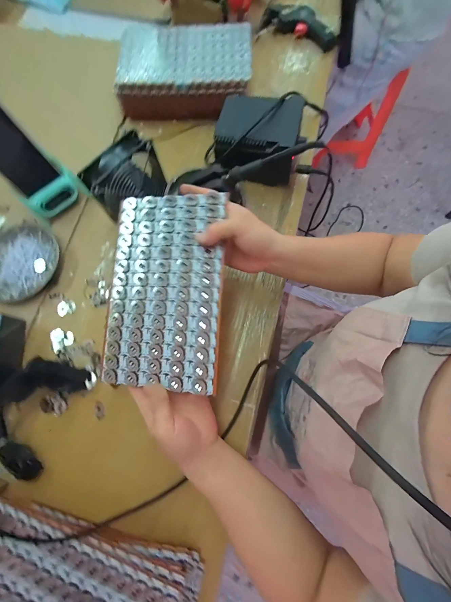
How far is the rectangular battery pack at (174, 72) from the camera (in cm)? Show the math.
Edge pixels: (115, 71), (251, 71)
Physical span ≈ 27.7 cm
Span in pixels = 251 - 115 = 136 px
Focal length ≈ 250 px
Depth = focal length * physical span / span in pixels = 250 * 27.7 / 136 = 50.9 cm
